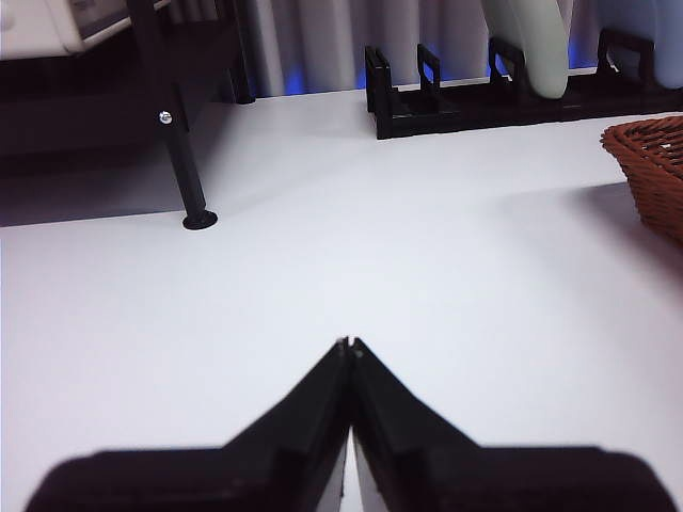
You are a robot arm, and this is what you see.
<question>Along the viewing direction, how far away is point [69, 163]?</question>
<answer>about 55.3 cm</answer>
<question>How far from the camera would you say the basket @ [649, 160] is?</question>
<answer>about 31.8 cm</answer>
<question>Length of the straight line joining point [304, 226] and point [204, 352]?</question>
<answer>about 15.1 cm</answer>
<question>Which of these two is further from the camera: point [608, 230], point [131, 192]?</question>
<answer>point [131, 192]</answer>
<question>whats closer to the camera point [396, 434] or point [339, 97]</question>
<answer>point [396, 434]</answer>
